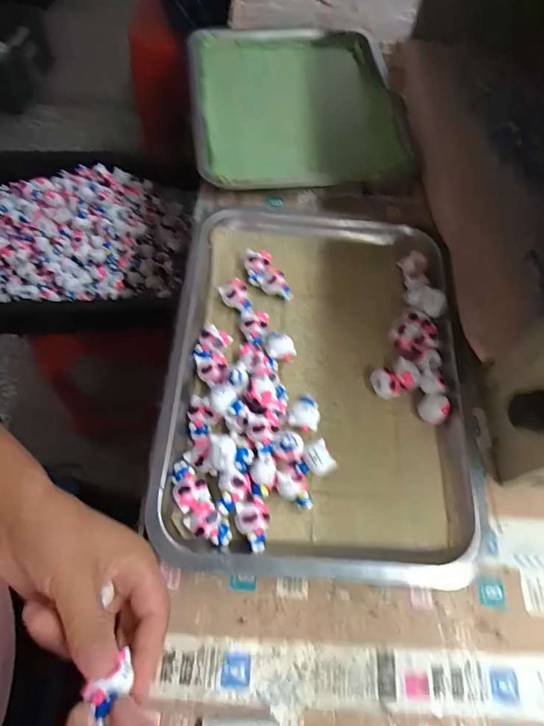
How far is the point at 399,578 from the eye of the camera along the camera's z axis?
1.082 ft

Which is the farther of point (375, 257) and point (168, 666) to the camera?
point (375, 257)

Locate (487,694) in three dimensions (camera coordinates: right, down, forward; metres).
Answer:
(0.151, 0.232, 0.321)

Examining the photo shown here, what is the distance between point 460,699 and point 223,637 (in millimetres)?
170

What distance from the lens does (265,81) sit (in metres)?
0.72

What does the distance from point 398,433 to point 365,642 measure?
161 mm

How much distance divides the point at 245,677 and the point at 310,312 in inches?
11.98

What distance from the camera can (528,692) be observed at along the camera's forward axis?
322 mm

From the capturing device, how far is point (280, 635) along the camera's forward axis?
0.33m

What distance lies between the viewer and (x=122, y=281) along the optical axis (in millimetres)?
653

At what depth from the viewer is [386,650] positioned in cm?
32.9

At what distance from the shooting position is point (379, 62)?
0.68 metres

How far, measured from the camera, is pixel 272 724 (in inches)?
11.87

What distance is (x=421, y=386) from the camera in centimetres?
40.3

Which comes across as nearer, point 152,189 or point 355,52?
point 355,52

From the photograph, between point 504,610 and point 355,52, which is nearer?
point 504,610

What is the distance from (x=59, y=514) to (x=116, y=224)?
0.50 meters

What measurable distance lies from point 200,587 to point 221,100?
2.368 ft

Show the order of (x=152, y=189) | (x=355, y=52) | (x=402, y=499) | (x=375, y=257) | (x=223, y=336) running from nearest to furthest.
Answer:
(x=402, y=499) < (x=223, y=336) < (x=375, y=257) < (x=355, y=52) < (x=152, y=189)

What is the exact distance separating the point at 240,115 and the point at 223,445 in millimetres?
648

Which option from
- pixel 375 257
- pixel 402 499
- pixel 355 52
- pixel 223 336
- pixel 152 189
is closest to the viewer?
pixel 402 499

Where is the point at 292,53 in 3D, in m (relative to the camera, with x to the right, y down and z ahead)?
(0.030, -0.457, 0.672)

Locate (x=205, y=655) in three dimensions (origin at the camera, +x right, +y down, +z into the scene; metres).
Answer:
(-0.046, 0.203, 0.321)
